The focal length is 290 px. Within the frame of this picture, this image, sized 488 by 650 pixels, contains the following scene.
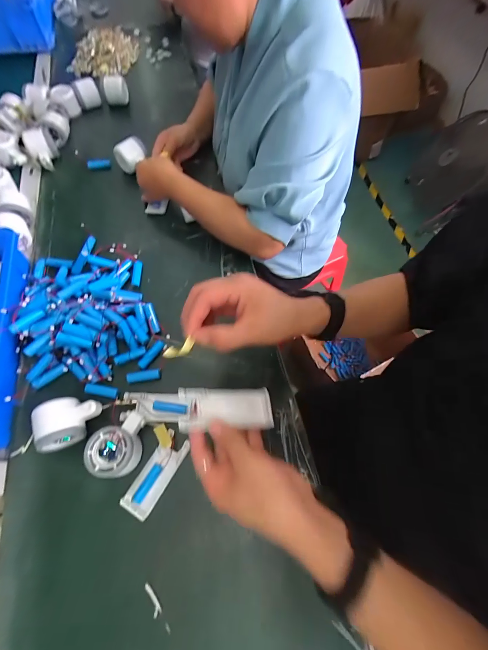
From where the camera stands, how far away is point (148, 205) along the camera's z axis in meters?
0.615

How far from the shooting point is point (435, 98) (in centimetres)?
198.0

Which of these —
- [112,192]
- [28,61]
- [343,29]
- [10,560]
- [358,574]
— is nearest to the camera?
[358,574]

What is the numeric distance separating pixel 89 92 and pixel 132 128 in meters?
0.130

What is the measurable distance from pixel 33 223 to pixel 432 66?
2.424 meters

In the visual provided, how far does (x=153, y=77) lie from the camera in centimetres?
101.1

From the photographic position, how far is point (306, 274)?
0.758 m

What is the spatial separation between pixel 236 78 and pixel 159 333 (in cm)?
46.6

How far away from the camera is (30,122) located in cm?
70.5

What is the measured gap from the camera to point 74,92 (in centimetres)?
74.2

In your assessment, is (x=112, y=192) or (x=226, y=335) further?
(x=112, y=192)

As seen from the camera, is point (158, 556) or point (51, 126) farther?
point (51, 126)

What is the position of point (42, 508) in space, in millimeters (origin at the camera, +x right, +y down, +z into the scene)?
(-261, 238, 378)

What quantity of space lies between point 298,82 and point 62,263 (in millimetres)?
486

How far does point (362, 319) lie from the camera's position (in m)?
0.393

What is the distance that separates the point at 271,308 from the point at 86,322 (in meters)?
0.308

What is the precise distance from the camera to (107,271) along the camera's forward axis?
1.766 ft

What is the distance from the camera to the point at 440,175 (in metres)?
1.657

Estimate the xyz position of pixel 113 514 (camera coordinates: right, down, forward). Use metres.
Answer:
(-0.177, 0.257, 0.395)

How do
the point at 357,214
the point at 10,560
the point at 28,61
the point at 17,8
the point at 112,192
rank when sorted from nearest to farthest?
the point at 10,560 < the point at 112,192 < the point at 17,8 < the point at 28,61 < the point at 357,214

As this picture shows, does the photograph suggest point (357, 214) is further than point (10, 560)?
Yes

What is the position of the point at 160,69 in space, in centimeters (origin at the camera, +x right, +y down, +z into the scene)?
(-28.2, -86.5, 98.8)

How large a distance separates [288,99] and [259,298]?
30.5 centimetres
